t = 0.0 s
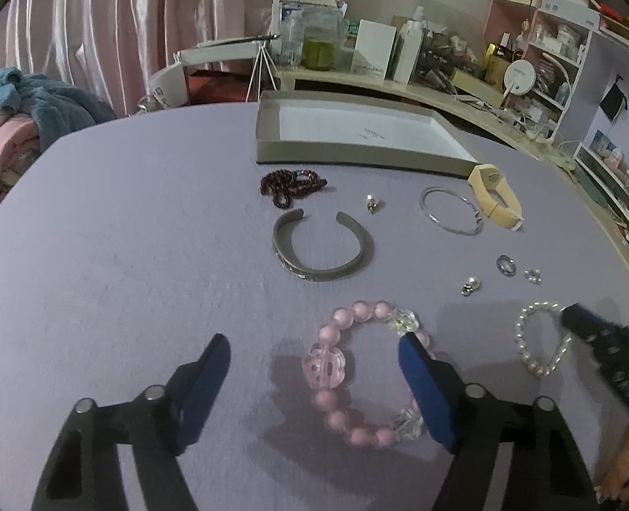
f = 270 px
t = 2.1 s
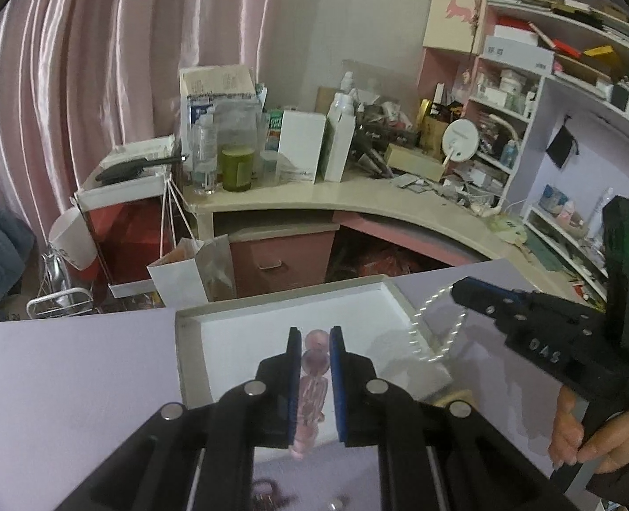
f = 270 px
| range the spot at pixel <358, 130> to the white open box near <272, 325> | 77.5 cm |
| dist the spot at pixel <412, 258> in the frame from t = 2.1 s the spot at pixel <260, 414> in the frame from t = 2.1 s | 102.1 cm |
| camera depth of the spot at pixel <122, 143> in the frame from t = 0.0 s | 29.5 cm |
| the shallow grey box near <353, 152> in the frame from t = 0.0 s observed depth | 26.0 cm |
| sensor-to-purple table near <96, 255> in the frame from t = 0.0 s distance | 17.0 cm |
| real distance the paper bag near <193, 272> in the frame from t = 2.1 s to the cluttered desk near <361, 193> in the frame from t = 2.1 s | 48.0 cm |
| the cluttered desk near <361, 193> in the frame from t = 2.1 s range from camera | 72.9 cm |
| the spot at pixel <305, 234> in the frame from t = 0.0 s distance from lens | 20.3 cm |
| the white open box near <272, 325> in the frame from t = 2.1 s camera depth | 32.3 cm |
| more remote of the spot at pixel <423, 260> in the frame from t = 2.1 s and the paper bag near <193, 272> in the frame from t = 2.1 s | the spot at pixel <423, 260> in the frame from t = 2.1 s |
